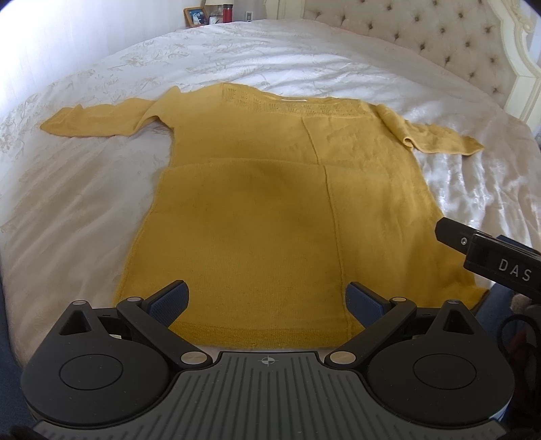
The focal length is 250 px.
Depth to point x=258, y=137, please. Roughly 348 mm from the viewpoint.
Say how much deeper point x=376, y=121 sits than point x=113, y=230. I'd say 204 mm.
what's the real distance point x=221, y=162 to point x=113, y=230 About 148 mm.
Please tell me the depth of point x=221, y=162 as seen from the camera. I'd estimate 288 mm.
